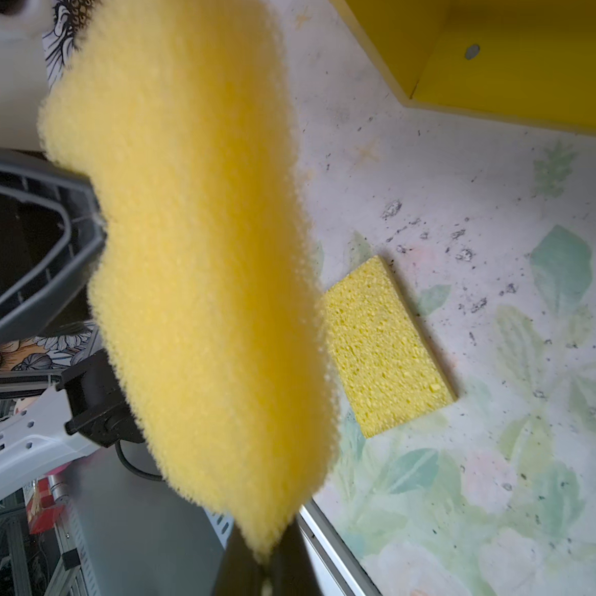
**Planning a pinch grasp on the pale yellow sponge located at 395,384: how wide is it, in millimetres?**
Around 72 mm

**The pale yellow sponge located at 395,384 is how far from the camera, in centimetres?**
Around 26.8 cm

